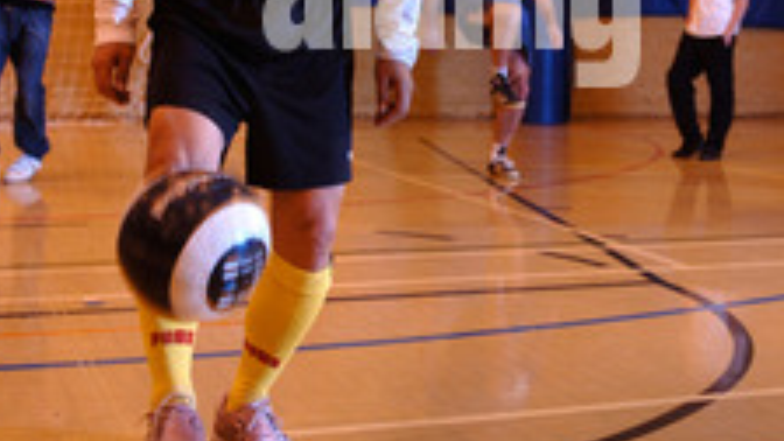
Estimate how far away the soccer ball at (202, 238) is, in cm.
229.9
